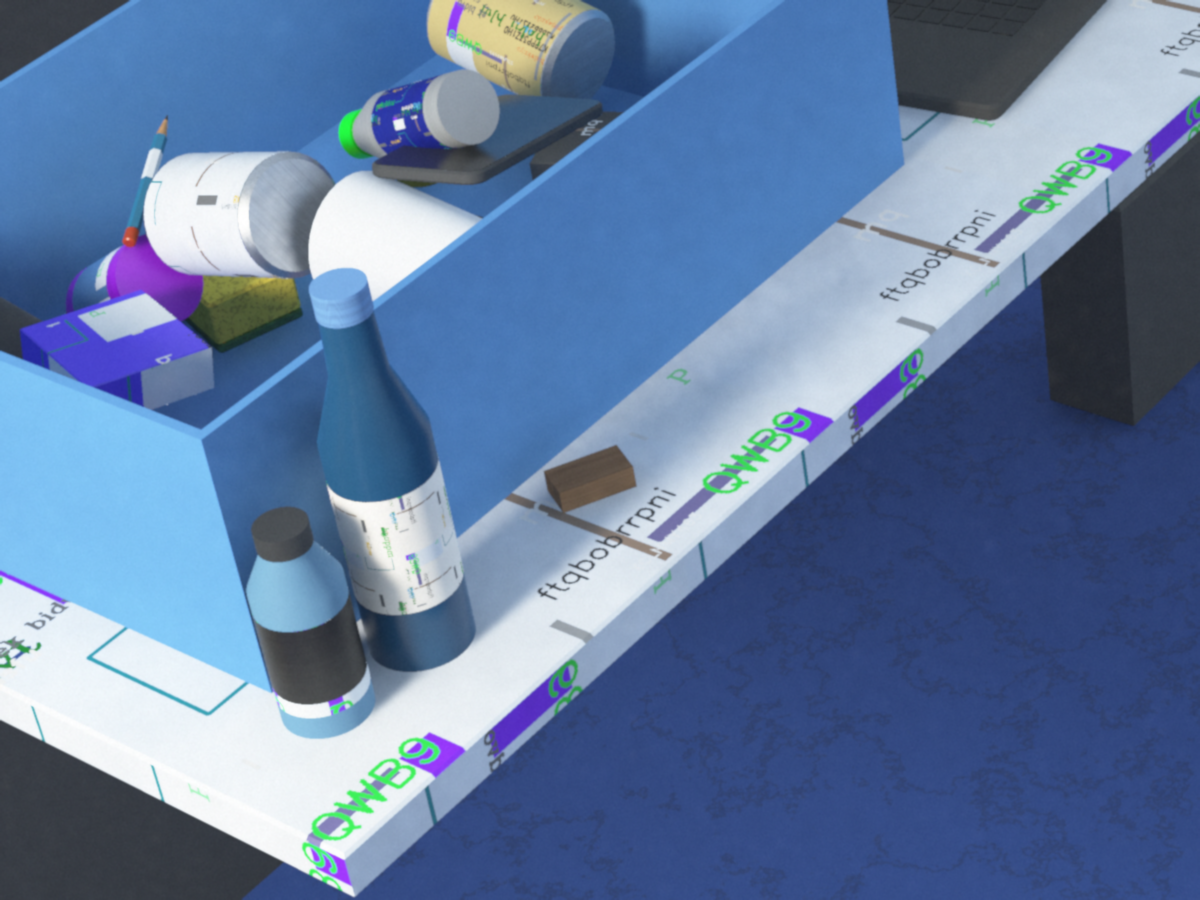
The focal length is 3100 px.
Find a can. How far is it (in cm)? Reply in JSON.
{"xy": [236, 213], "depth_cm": 179.2}
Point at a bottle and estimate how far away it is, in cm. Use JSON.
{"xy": [423, 116], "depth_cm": 181.8}
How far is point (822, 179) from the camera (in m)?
1.949
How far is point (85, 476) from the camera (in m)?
1.676
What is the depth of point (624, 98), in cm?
213.9
